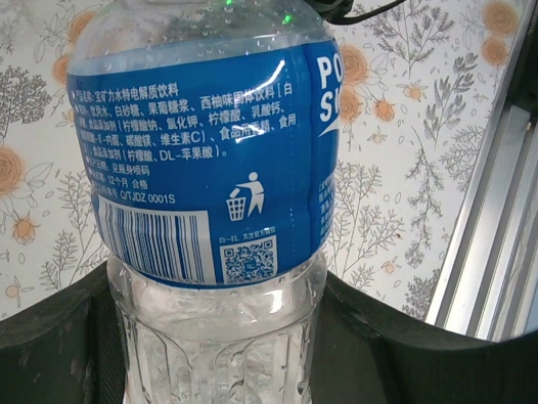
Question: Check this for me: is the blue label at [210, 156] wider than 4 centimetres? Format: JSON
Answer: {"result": true}

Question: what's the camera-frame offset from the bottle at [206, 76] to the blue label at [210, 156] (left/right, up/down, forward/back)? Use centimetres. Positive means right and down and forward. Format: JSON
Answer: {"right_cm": 0.1, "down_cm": 1.3, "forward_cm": 0.4}

